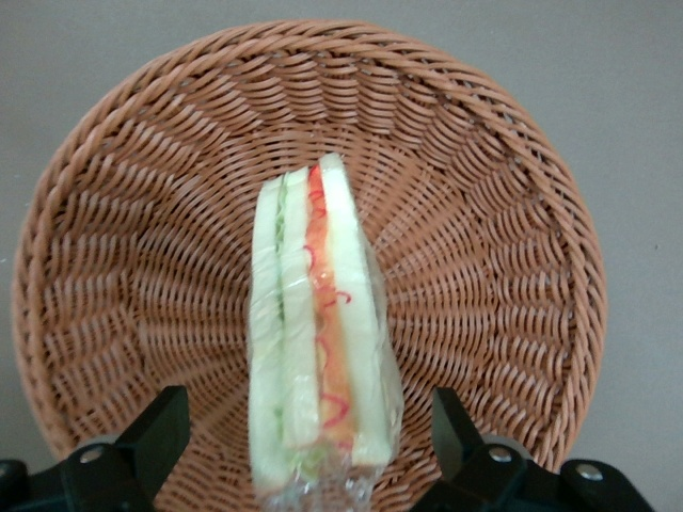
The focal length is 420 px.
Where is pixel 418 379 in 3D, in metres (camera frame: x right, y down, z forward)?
(0.045, 0.071, 0.249)

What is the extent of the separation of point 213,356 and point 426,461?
0.143 metres

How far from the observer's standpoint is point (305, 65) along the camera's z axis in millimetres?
197

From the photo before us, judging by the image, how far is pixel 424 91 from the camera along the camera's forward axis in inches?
7.65

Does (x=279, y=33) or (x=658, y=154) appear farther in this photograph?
(x=658, y=154)

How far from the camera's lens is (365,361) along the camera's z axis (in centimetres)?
14.7

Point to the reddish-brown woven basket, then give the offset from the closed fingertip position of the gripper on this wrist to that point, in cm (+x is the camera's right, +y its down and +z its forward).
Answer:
[491,212], offset (9.4, -8.0, 6.7)

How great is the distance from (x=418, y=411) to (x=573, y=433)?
8.3 cm

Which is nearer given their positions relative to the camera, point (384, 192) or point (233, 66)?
point (233, 66)

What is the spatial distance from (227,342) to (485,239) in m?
0.164

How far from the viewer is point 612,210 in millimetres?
254

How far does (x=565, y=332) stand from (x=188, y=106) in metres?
0.220

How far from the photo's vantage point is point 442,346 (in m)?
0.245

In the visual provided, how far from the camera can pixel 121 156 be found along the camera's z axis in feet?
0.673

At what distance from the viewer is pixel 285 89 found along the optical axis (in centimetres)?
21.0

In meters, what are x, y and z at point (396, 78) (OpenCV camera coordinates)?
(0.025, -0.087, 0.197)

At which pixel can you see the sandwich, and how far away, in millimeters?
(318, 342), 150 millimeters

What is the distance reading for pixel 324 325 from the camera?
0.504 ft

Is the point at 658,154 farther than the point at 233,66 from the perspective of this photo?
Yes
